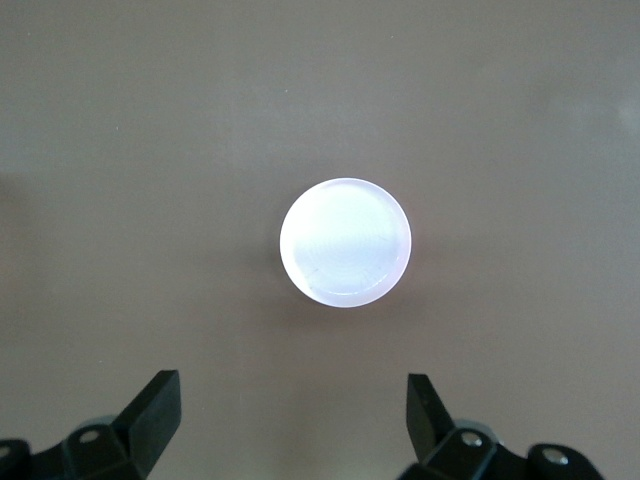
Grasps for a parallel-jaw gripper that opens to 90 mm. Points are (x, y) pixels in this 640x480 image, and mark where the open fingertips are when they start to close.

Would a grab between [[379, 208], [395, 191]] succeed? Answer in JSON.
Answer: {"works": true}

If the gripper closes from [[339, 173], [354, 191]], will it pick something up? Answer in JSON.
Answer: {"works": false, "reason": "slips"}

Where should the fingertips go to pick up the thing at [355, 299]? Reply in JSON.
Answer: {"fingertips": [[269, 232], [303, 239]]}

